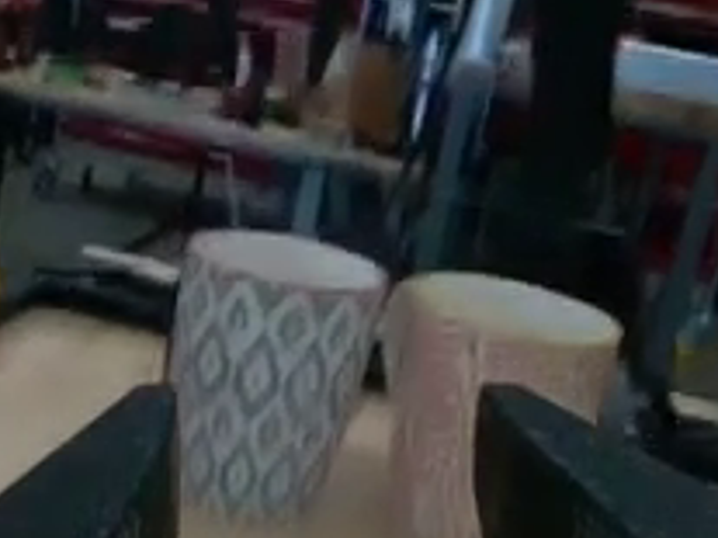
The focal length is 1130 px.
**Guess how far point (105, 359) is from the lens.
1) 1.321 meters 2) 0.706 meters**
2

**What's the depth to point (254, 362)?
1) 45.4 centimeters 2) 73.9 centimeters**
1

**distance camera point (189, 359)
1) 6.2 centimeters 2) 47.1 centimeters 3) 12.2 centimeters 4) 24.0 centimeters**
2

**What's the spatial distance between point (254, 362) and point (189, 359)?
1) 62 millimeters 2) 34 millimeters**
2

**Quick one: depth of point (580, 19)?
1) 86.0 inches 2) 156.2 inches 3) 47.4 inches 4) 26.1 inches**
4

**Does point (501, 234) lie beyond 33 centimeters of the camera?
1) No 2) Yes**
2

